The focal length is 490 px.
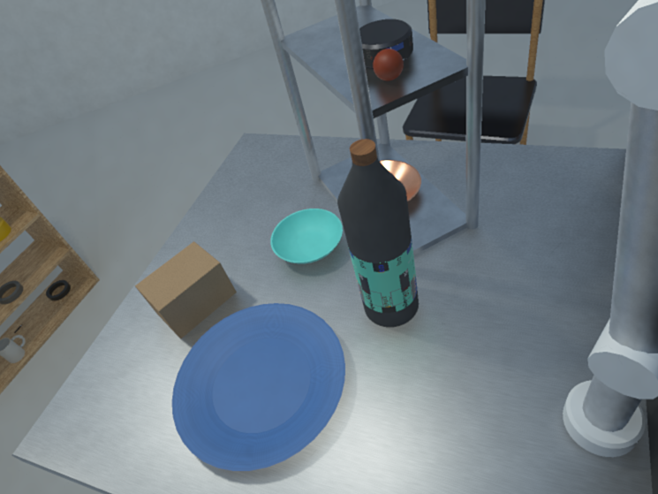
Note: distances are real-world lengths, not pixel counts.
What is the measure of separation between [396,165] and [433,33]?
1214mm

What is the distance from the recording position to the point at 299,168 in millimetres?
1067

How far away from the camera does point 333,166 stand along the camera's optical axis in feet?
3.370

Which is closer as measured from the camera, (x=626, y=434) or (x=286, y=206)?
(x=626, y=434)

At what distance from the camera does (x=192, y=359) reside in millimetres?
763

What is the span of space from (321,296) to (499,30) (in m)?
1.499

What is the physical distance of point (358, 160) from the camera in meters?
0.553

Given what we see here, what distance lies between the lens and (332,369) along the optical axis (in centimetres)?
70.5

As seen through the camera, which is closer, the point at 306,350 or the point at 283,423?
the point at 283,423

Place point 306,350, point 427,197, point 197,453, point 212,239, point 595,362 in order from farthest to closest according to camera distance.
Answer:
point 212,239 > point 427,197 > point 306,350 > point 197,453 > point 595,362

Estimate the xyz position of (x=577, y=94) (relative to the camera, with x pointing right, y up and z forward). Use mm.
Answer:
(1304, 803, 2536)

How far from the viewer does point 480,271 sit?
30.98 inches

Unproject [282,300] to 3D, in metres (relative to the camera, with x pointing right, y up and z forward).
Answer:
(-0.080, -0.090, 0.830)

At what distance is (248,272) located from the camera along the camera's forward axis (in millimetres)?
888

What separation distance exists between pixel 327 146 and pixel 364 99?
52.4 cm

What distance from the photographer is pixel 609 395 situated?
0.508 metres

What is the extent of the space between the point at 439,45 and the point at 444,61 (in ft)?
0.156
